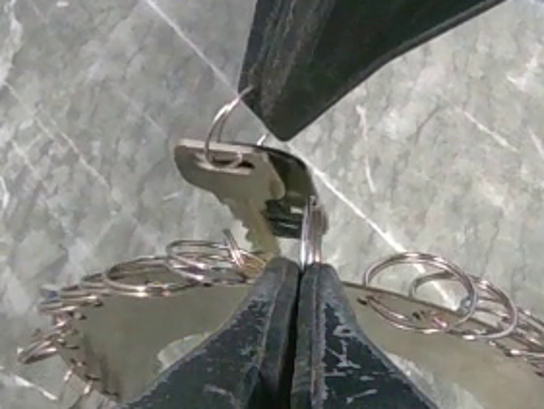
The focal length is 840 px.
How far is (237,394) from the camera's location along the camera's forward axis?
88mm

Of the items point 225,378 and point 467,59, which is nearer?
point 225,378

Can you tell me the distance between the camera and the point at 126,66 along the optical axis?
395mm

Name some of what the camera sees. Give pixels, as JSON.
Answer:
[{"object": "silvery key", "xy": [241, 183]}, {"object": "keyring", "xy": [498, 324]}]

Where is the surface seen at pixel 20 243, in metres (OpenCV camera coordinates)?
(-0.101, 0.015, 0.347)

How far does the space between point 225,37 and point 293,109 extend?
0.246 meters

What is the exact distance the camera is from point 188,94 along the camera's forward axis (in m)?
0.388

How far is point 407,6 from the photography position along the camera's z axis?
0.549 feet

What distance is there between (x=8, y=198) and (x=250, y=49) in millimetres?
218

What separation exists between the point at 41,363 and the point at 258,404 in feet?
0.833

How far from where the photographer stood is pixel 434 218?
35.7cm

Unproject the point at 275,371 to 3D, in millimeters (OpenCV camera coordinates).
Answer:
(1, 19, 97)

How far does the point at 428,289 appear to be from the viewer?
0.339 meters

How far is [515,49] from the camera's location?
1.336ft

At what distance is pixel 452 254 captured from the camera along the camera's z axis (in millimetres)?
349

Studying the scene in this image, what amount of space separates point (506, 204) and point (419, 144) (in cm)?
4.8
